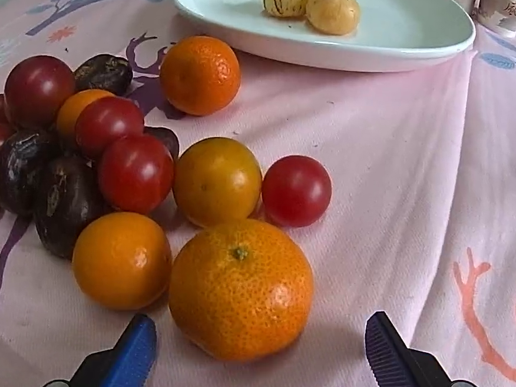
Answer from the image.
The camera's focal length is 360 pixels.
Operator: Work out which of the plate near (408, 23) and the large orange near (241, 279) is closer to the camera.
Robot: The large orange.
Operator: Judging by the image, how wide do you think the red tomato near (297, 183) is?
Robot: 2.8 cm.
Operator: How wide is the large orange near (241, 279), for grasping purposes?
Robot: 4.6 cm.
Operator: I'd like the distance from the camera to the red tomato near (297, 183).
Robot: 14.1 cm.
